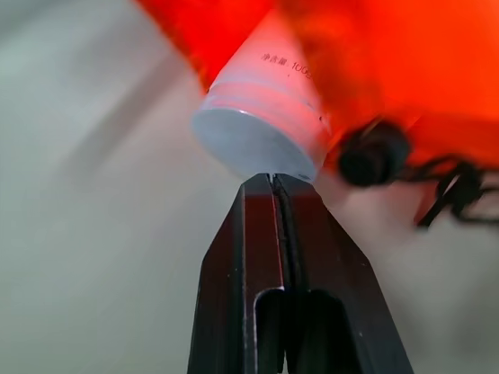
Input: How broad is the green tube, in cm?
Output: Not in the image.
